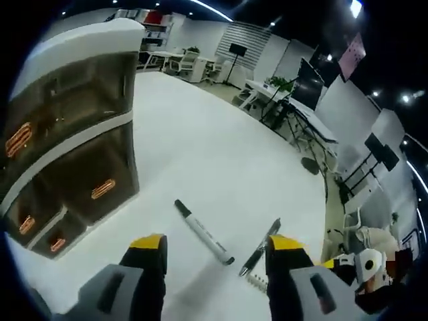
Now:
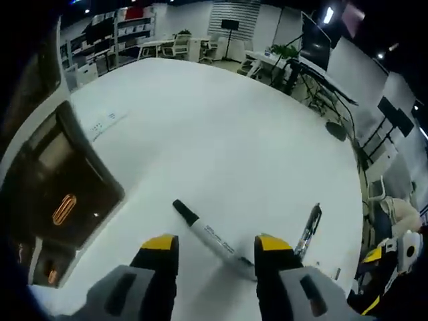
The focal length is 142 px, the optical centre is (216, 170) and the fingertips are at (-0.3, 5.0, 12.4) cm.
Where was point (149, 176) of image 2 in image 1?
[158, 179]
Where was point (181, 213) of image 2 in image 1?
[180, 210]
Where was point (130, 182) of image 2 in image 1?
[143, 181]
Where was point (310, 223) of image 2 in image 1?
[272, 231]
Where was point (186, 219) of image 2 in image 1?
[183, 214]
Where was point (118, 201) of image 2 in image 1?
[132, 195]
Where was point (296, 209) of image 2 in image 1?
[267, 222]
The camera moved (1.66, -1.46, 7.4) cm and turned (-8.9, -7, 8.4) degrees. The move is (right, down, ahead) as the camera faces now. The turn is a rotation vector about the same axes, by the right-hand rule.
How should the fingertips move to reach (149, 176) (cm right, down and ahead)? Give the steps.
Same point in image 1: (158, 179)
Lens distortion: small
With the camera's turn undone = (158, 179) rotated by (8.9, 7, -8.4) degrees = (178, 164)
Disparity in x = 178 - 149 = 29 px
Pixels from centre = 178 - 216 = -38 px
Depth = (focal length * move right - pixels from centre * move ahead) / disparity = (142 * 1.66 - (-38) * 7.4) / 29 = (235.72 - (-281.2)) / 29 = 516.92 / 29 = 17.8 cm
Right of the camera ≈ -9.2 cm
Down from the camera ≈ 0.8 cm
From the fingertips = (right, down, depth) - fingertips = (-9.2, 0.8, 17.8) - (-0.3, 5.0, 12.4) = (-8.9, -4.2, 5.4) cm
If I closed now, would that point be between the fingertips? no
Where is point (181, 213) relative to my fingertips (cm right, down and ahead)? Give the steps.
Same point in image 1: (180, 210)
Lens distortion: small
With the camera's turn undone = (180, 210) rotated by (8.9, 7, -8.4) degrees = (203, 190)
Disparity in y = 190 - 213 = -23 px
Pixels from centre = 190 - 170 = 20 px
Depth = (focal length * move down - pixels from centre * move ahead) / disparity = (142 * (-1.46) - 20 * 7.4) / (-23) = (-207.32 - 148) / (-23) = -355.32 / (-23) = 15.4 cm
Right of the camera ≈ -4.0 cm
Down from the camera ≈ 5.0 cm
From the fingertips = (right, down, depth) - fingertips = (-4.0, 5.0, 15.4) - (-0.3, 5.0, 12.4) = (-3.7, 0.0, 3.0) cm
If I closed now, would that point be between the fingertips? no
